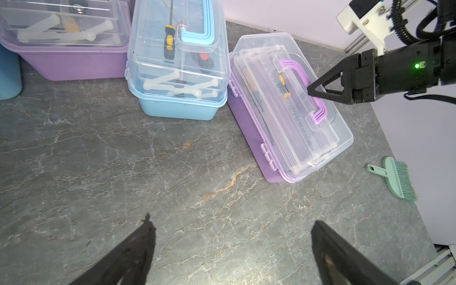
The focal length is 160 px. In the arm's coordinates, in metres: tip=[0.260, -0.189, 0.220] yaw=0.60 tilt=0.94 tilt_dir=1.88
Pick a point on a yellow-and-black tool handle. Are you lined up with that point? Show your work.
Yellow-and-black tool handle: pixel (170, 30)
Spot straight below the gripper: (185, 221)
Error right in the picture ≈ -0.066 m
Error up in the picture ≈ 0.260 m
Picture right, in the arm's axes = (cos(yaw), sin(yaw)) = (cos(0.60), sin(0.60)) = (0.825, 0.565)
Picture up, in the arm's axes = (-sin(yaw), cos(yaw)) = (-0.565, 0.825)
Move = error right × picture right + error up × picture up = -0.066 × (0.825, 0.565) + 0.260 × (-0.565, 0.825) = (-0.201, 0.177) m
Target = tip + move = (0.260, -0.189) + (-0.201, 0.177) = (0.059, -0.012) m
Length of the move = √((-0.201)² + 0.177²) = 0.268 m
Lined up (within 0.02 m)? 0.268 ≥ 0.02, so no
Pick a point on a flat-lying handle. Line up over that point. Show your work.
Flat-lying handle: pixel (193, 38)
Spot straight below the gripper: (185, 221)
Error right in the picture ≈ -0.030 m (as if seen from straight overhead; perspective puts the point's pixel right of the landing spot)
Error up in the picture ≈ 0.235 m
Picture right, in the arm's axes = (cos(yaw), sin(yaw)) = (cos(0.60), sin(0.60)) = (0.825, 0.565)
Picture up, in the arm's axes = (-sin(yaw), cos(yaw)) = (-0.565, 0.825)
Move = error right × picture right + error up × picture up = -0.030 × (0.825, 0.565) + 0.235 × (-0.565, 0.825) = (-0.158, 0.177) m
Target = tip + move = (0.260, -0.189) + (-0.158, 0.177) = (0.102, -0.012) m
Length of the move = √((-0.158)² + 0.177²) = 0.237 m
Lined up before moving (within 0.02 m)? 0.237 ≥ 0.02, so no
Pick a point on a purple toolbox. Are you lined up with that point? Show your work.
Purple toolbox: pixel (295, 129)
Spot straight below the gripper: (185, 221)
Error right in the picture ≈ 0.179 m
Error up in the picture ≈ 0.150 m
Picture right, in the arm's axes = (cos(yaw), sin(yaw)) = (cos(0.60), sin(0.60)) = (0.825, 0.565)
Picture up, in the arm's axes = (-sin(yaw), cos(yaw)) = (-0.565, 0.825)
Move = error right × picture right + error up × picture up = 0.179 × (0.825, 0.565) + 0.150 × (-0.565, 0.825) = (0.063, 0.225) m
Target = tip + move = (0.260, -0.189) + (0.063, 0.225) = (0.323, 0.036) m
Length of the move = √(0.063² + 0.225²) = 0.234 m
Lined up (within 0.02 m)? 0.234 ≥ 0.02, so no
